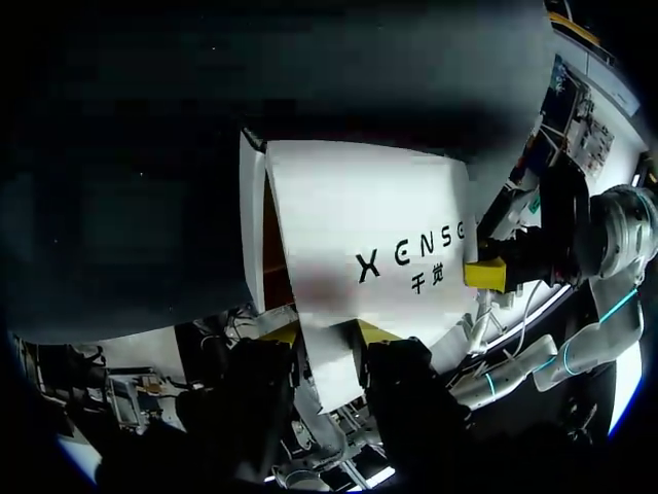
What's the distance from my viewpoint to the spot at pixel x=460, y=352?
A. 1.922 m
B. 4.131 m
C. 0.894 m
B

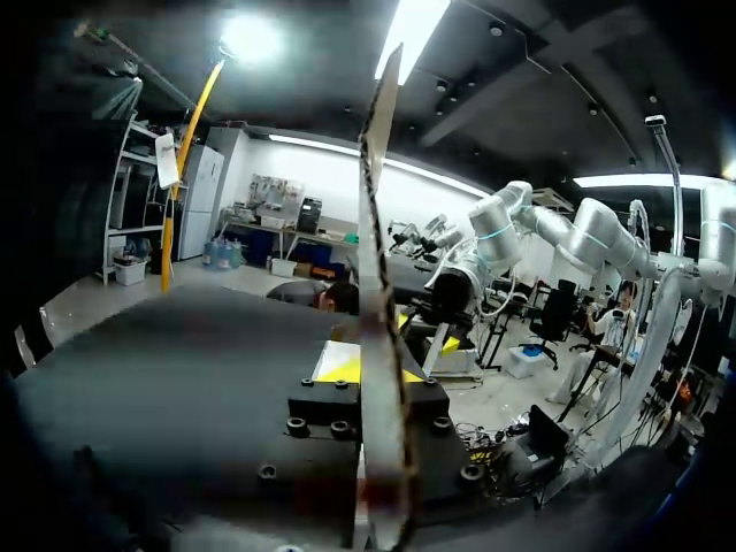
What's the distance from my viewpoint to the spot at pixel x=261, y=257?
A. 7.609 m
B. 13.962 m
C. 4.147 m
C

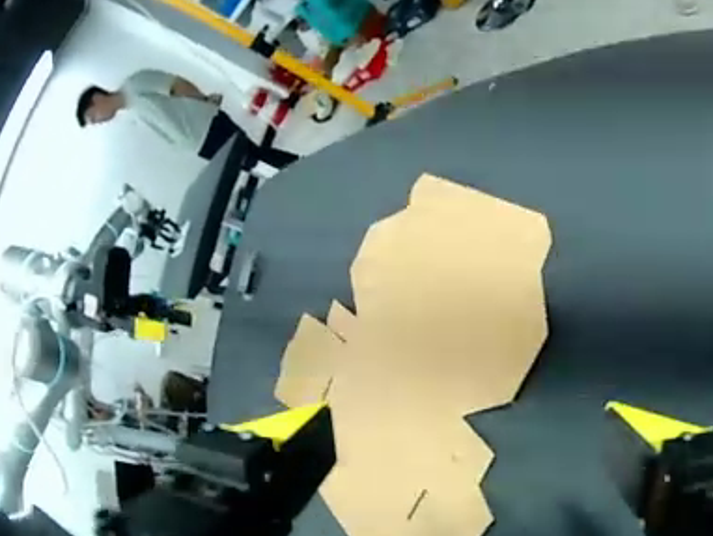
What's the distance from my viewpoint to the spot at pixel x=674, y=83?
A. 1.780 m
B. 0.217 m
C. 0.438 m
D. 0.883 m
B

